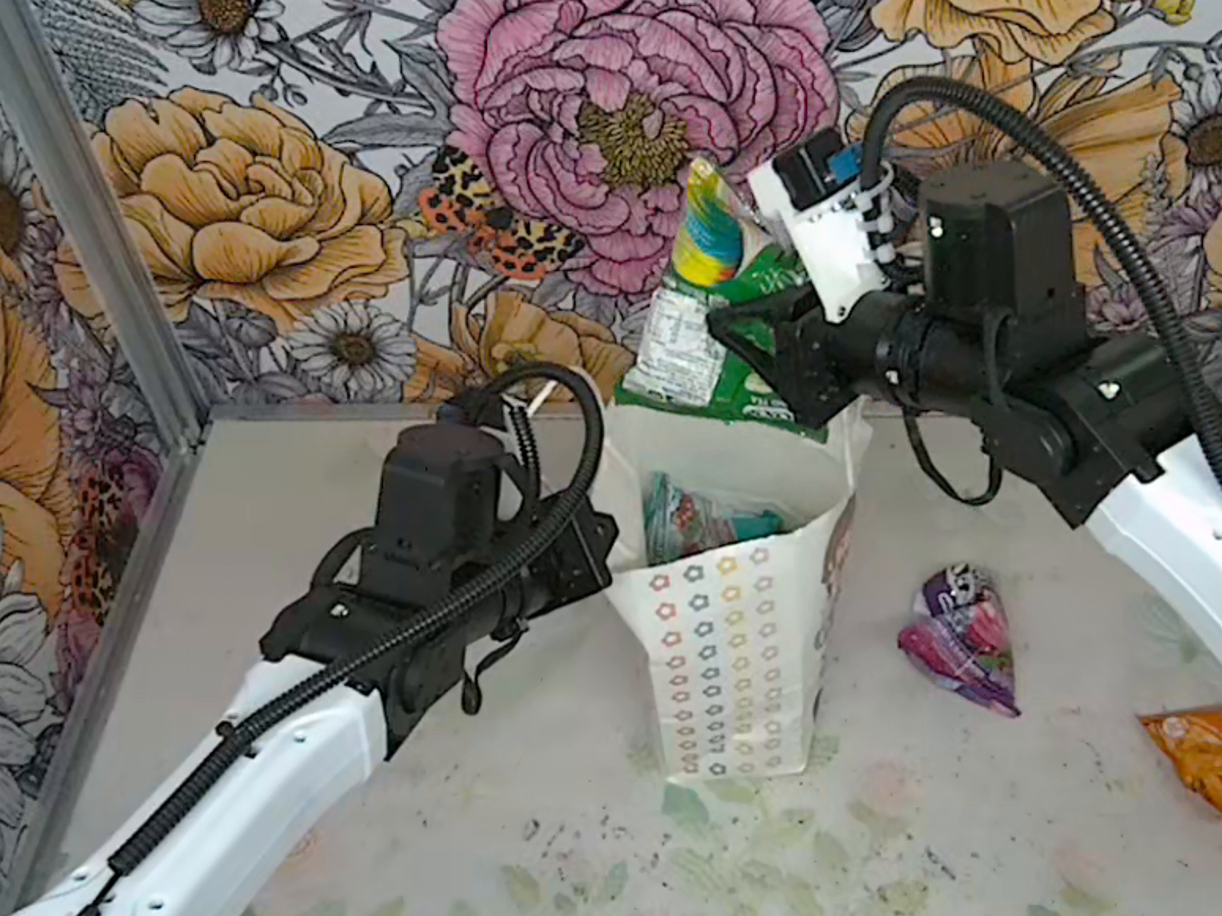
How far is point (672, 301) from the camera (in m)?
0.71
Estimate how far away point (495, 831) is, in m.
0.94
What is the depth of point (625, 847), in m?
0.94
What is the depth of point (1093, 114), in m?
1.02
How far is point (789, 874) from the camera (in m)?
0.92
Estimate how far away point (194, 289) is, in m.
1.16
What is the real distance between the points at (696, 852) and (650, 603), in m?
0.25
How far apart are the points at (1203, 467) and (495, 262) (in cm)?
77.9
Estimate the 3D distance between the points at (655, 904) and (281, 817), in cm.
45.4
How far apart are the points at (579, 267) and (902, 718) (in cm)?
51.3
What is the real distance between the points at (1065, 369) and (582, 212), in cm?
63.7
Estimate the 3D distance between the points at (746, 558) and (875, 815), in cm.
28.6
